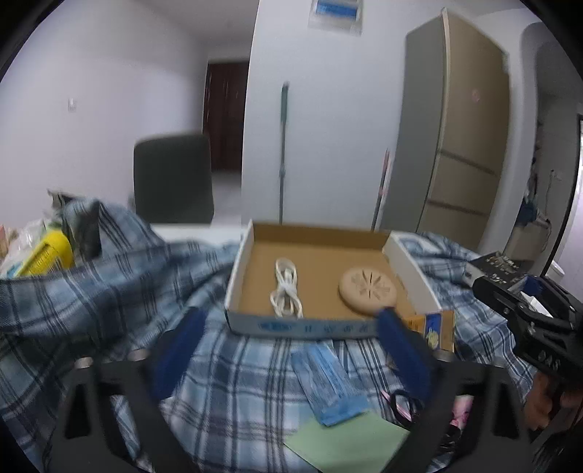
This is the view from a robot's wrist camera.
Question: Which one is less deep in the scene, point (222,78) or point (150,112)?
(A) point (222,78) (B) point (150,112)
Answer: B

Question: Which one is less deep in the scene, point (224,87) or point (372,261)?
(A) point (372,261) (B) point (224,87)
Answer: A

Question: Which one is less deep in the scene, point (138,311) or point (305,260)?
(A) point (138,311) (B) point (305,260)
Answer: A

